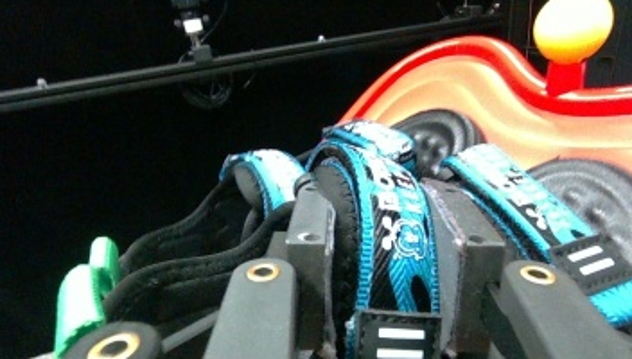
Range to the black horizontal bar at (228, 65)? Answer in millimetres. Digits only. 1029
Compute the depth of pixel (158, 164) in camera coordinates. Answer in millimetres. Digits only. 1121
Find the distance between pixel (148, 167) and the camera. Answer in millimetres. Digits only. 1115
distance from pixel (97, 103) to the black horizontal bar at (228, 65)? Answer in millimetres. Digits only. 333
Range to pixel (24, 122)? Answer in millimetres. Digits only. 959
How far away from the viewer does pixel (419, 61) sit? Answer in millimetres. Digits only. 309
